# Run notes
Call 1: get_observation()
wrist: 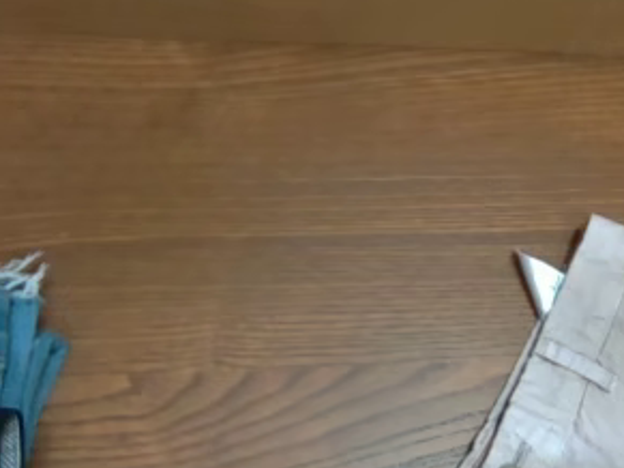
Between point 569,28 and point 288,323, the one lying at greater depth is point 569,28.
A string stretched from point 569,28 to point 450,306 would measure 24.6 cm.
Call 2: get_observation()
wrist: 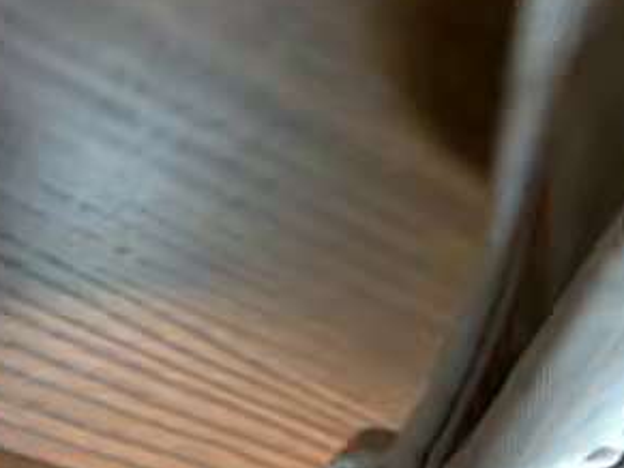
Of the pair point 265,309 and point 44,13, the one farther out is point 265,309.
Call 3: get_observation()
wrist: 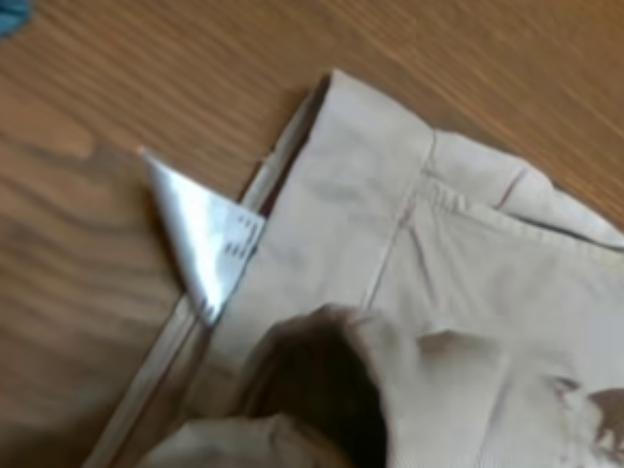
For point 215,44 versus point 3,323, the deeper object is point 215,44.
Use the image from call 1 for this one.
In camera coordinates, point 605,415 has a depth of 40.7 cm.
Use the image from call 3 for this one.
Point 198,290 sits 22.0 cm from the camera.
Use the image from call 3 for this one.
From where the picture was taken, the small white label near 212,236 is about 22.1 cm away.
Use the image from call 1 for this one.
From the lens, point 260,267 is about 45.5 cm away.
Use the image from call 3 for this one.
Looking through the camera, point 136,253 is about 22.3 cm away.
